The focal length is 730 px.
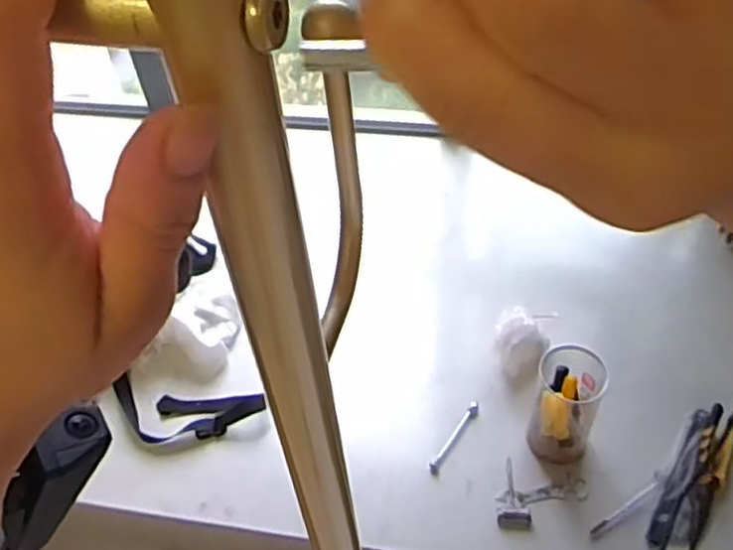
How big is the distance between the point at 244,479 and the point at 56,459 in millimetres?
862

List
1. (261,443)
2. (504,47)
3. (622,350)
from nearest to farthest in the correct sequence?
1. (504,47)
2. (261,443)
3. (622,350)

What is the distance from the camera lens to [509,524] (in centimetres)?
100.1

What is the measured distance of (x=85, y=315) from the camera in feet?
0.508

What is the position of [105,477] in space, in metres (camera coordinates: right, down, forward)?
(-0.376, 0.291, 1.050)

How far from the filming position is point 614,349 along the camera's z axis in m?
1.264

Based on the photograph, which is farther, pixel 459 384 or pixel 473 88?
pixel 459 384

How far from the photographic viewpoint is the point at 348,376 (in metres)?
1.169

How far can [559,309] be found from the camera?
1.312 meters

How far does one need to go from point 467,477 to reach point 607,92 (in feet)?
3.293

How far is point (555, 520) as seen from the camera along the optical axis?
3.302 feet

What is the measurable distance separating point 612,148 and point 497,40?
0.027 metres

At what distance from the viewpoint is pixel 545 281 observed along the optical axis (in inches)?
51.36

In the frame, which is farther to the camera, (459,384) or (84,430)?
(459,384)

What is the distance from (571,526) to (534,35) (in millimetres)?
1000

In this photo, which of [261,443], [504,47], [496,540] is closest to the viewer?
[504,47]

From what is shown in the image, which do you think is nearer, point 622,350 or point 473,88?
point 473,88

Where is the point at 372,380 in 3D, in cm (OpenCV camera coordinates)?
(1.0, 17.1, 117.5)

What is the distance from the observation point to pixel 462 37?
11.7cm

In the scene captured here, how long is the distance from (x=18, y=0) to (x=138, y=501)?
1.021 m

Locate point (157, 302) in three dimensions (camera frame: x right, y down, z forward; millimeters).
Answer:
(-47, 6, 165)

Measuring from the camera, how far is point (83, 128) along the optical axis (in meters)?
0.689

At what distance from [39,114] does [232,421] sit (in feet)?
3.399
